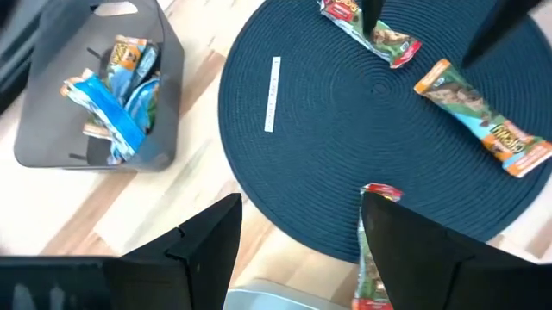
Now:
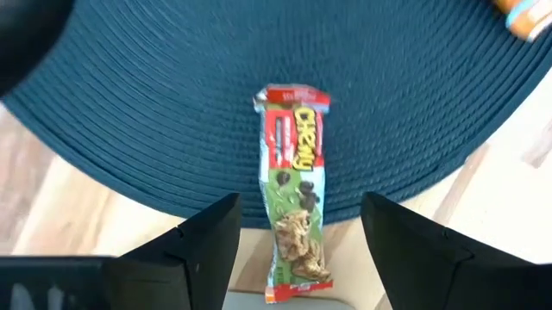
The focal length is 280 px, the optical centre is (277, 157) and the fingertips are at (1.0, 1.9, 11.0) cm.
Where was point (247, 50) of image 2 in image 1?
[356, 162]
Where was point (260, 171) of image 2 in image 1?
[360, 224]
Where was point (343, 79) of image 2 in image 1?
[408, 184]
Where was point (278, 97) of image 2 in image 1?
[373, 188]
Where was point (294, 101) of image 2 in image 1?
[382, 191]
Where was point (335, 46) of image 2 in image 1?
[405, 167]
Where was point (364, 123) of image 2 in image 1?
[419, 210]
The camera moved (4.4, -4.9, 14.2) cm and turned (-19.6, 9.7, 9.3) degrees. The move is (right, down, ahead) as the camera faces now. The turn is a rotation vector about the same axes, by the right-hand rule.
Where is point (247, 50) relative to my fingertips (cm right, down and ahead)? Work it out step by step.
Same point in image 1: (356, 162)
Lens distortion: small
Corrected for the turn = (356, 162) rotated by (19.6, -9.7, -9.3) degrees = (301, 55)
Shift in x = 301 - 247 = 54 px
Pixels from centre = 301 - 277 = 24 px
Depth = (focal length * move right - pixels from centre * move ahead) / shift = (280 * 4.4 - 24 * 14.2) / 54 = (1232 - 340.8) / 54 = 891.2 / 54 = 16.5 cm
Right of the camera = (x - centre x) * depth / focal length = (247 - 277) * 16.5 / 280 = -1.8 cm
Down from the camera = (y - centre y) * depth / focal length = (50 - 157) * 16.5 / 280 = -6.3 cm
Offset = (right, down, depth) - fingertips = (-1.8, -6.3, 16.5) - (1.0, 1.9, 11.0) = (-2.8, -8.2, 5.5) cm
Is that point where the fingertips would close? no
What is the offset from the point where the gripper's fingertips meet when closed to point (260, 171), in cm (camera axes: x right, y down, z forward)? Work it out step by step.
Same point in image 1: (360, 224)
Lens distortion: small
Corrected for the turn = (360, 224) rotated by (19.6, -9.7, -9.3) degrees = (311, 117)
Shift in y = 117 - 171 = -54 px
Pixels from centre = 117 - 157 = -40 px
Depth = (focal length * move down - pixels from centre * move ahead) / shift = (280 * (-4.9) - (-40) * 14.2) / (-54) = (-1372 - (-568)) / (-54) = -804 / (-54) = 14.9 cm
Right of the camera = (x - centre x) * depth / focal length = (260 - 277) * 14.9 / 280 = -0.9 cm
Down from the camera = (y - centre y) * depth / focal length = (171 - 157) * 14.9 / 280 = 0.7 cm
Offset = (right, down, depth) - fingertips = (-0.9, 0.7, 14.9) - (1.0, 1.9, 11.0) = (-1.9, -1.2, 3.9) cm
Is that point where the fingertips would close? no
